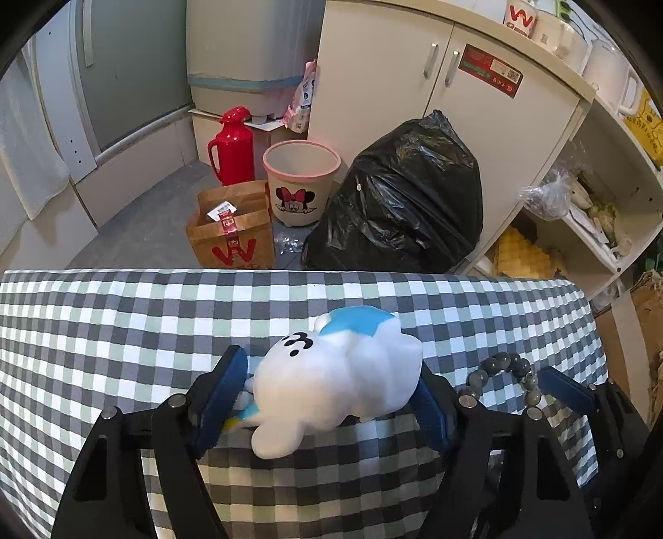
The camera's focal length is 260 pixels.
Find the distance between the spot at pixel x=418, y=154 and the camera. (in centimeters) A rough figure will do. 50 centimeters
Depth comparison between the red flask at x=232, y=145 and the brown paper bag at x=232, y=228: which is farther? the red flask
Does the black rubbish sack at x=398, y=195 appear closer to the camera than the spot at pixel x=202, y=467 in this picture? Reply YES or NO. NO
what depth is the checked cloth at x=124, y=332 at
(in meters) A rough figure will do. 0.11 meters
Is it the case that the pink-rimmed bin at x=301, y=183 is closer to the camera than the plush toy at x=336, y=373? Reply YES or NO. NO
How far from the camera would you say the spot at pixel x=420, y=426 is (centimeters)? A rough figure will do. 8 centimeters
